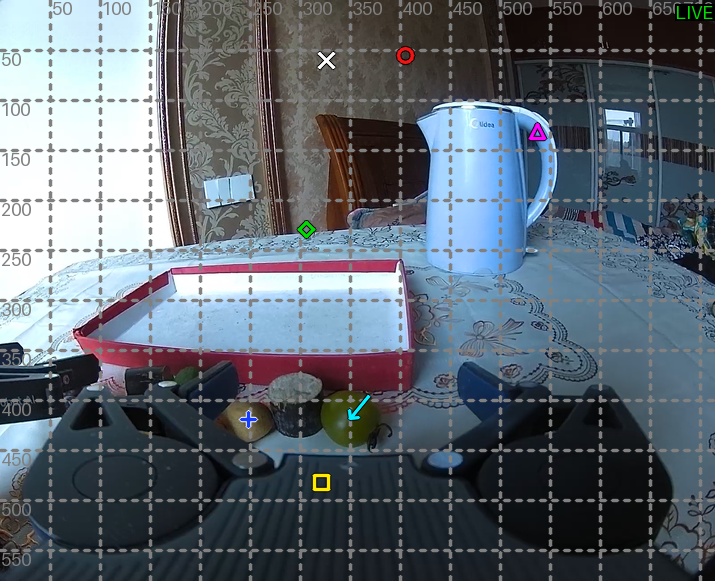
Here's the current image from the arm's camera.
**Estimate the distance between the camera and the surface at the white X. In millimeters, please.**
1207

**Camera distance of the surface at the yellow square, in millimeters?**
50

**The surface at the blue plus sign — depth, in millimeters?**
178

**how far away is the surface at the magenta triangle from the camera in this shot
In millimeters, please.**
384

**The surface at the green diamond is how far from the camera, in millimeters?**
1334

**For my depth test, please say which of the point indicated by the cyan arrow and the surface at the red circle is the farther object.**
surface at the red circle

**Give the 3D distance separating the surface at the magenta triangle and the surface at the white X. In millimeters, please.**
1165

